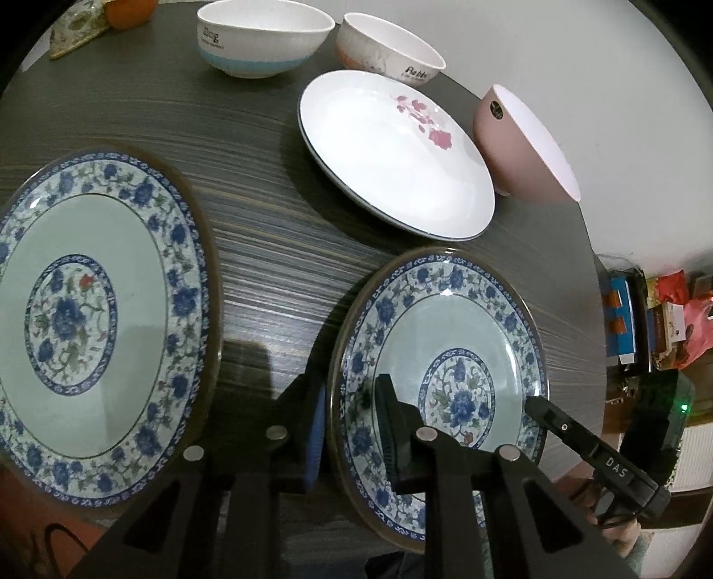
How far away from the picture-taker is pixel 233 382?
124 millimetres

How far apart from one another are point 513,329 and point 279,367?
176mm

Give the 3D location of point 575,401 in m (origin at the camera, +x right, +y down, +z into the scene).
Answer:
(0.302, 0.132, 0.262)

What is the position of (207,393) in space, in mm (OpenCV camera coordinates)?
(-58, 36, 96)

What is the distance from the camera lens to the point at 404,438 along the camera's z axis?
0.249ft

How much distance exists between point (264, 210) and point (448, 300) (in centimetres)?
12.9

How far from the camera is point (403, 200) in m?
0.182

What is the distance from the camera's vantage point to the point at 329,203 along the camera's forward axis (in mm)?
167

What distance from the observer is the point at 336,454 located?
0.106m

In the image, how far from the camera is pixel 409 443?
7.4cm

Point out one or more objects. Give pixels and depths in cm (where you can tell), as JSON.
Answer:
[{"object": "pink bowl", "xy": [521, 138], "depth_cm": 16.2}, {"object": "blue-and-white floral plate", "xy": [445, 338], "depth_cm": 16.8}, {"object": "patterned box", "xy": [75, 31]}, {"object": "rabbit bowl", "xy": [387, 48]}, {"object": "blue-banded bowl", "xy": [263, 35]}]

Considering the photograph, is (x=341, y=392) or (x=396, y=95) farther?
(x=396, y=95)

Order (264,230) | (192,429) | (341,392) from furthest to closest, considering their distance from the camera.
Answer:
1. (264,230)
2. (341,392)
3. (192,429)

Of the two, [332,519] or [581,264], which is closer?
[332,519]

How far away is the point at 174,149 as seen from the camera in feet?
0.427

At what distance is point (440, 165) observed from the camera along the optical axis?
0.686 feet

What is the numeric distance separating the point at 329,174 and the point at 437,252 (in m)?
0.080

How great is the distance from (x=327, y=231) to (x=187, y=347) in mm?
104
